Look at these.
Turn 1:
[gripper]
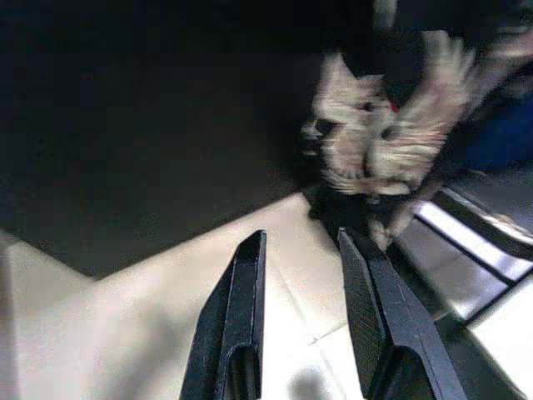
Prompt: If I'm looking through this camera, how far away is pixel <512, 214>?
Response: 38.1 centimetres.

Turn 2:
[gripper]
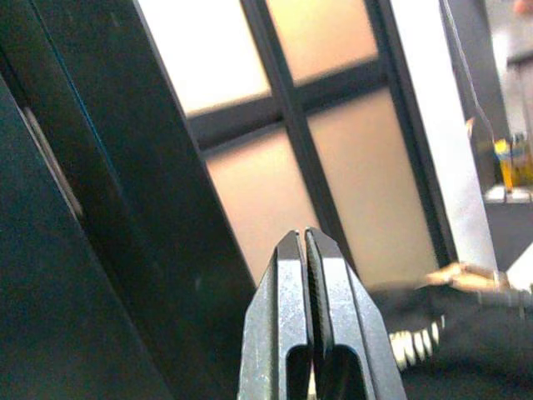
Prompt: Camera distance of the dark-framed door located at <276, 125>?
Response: 79.0 centimetres.

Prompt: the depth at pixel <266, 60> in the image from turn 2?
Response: 77.5 centimetres.

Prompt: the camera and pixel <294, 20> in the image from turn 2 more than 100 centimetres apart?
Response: Nope.

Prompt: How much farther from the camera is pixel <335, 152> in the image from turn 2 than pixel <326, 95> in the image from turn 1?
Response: 47.5 centimetres.

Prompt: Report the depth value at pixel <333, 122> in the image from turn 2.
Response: 86.0 centimetres.

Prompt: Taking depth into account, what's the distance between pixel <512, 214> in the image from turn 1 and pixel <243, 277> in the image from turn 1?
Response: 41.3 centimetres.

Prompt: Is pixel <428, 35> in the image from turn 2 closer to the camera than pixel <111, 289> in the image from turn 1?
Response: Nope.

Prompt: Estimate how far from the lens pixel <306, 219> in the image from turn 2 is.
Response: 81.5 centimetres.

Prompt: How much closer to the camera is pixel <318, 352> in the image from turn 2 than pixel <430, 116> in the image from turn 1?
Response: 22.1 centimetres.

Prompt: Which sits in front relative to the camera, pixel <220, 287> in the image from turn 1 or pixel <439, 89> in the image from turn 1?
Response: Pixel <220, 287> in the image from turn 1.

